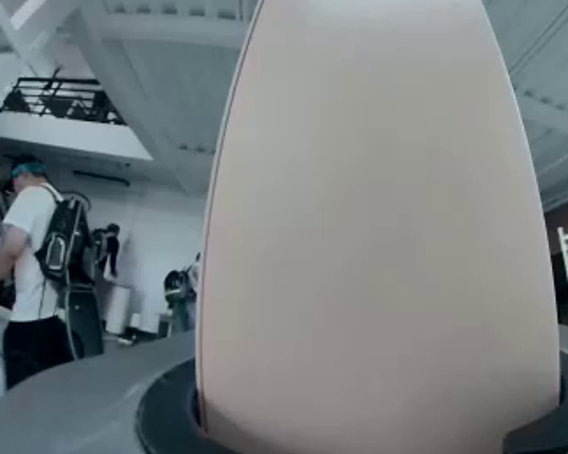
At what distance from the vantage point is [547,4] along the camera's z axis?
80.0cm

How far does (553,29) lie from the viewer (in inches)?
36.48

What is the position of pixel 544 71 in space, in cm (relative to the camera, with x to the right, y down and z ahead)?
(215.3, -131.9, 128.0)

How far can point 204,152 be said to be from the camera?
3.871m

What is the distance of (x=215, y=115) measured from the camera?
9.849 ft

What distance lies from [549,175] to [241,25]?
14.384 ft

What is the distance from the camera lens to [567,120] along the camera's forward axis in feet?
5.052

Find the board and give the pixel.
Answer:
[370, 210]

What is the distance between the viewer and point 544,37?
102.8 centimetres

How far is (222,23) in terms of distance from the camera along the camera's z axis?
69.36 inches

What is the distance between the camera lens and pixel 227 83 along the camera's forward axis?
2467 mm

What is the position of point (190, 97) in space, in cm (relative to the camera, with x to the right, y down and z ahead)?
(-108.0, -134.3, 277.2)

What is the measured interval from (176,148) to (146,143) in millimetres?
483
